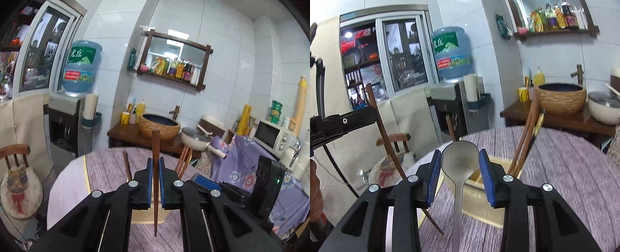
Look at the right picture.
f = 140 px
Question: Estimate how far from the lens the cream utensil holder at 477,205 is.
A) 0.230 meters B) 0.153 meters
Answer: A)

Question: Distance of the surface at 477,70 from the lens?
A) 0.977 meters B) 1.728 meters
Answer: A)

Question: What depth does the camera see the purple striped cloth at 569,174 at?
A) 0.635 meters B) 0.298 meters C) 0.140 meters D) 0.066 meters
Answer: B)

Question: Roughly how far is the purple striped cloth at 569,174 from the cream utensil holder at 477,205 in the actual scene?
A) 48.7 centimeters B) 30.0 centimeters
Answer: B)

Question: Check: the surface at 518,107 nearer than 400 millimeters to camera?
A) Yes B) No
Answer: B)

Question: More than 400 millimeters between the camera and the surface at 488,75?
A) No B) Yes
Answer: B)

